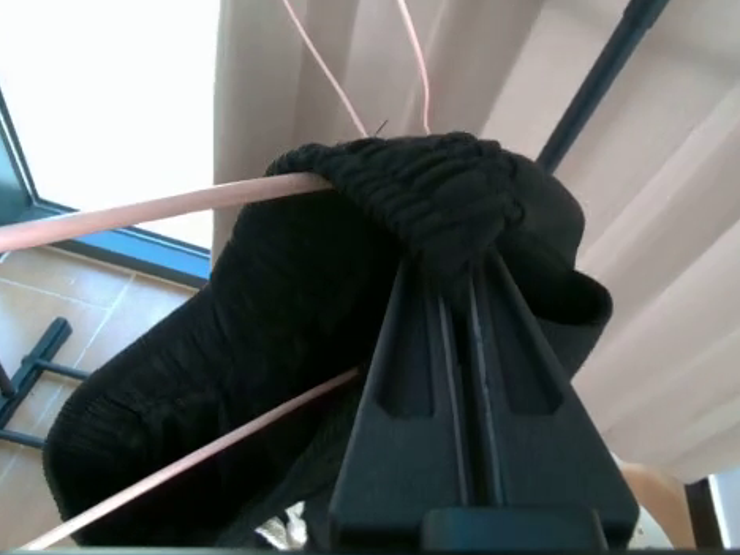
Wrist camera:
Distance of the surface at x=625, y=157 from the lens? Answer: 70.6 cm
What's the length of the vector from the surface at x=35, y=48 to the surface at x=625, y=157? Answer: 123.0 cm
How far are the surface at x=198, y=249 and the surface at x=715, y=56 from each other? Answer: 129.8 cm
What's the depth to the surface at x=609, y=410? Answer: 126.0 cm
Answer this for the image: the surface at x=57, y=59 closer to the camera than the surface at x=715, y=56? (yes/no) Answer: no
